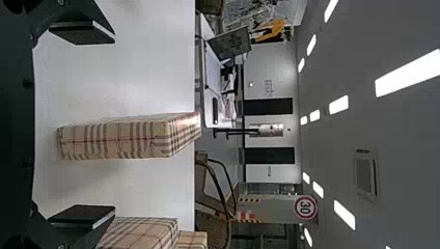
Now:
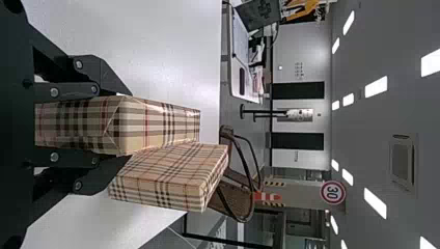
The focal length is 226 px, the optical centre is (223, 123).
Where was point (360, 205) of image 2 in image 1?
[331, 217]
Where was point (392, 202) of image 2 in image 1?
[360, 214]
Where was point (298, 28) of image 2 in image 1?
[266, 48]
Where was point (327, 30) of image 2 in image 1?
[293, 50]
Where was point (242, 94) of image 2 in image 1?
[215, 124]
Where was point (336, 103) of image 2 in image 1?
[304, 118]
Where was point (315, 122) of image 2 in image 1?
[286, 137]
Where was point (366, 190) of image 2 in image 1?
[336, 202]
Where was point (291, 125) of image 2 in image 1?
[262, 140]
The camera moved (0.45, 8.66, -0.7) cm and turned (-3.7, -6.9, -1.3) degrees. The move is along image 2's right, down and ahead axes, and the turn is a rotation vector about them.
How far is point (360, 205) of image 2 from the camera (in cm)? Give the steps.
In image 1: (331, 217)
Lens distortion: small
With the camera's turn undone = (331, 217) rotated by (3.7, 6.9, 1.3) degrees = (361, 209)
Parallax in y = 209 - 205 = 4 px, too small to triangulate
Estimated depth ≈ 548.1 cm
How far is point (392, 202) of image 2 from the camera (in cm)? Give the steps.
In image 1: (360, 214)
Lens distortion: small
With the camera's turn undone = (360, 214) rotated by (3.7, 6.9, 1.3) degrees = (394, 208)
Parallax in y = 208 - 202 = 6 px, too small to triangulate
Estimated depth ≈ 383.1 cm
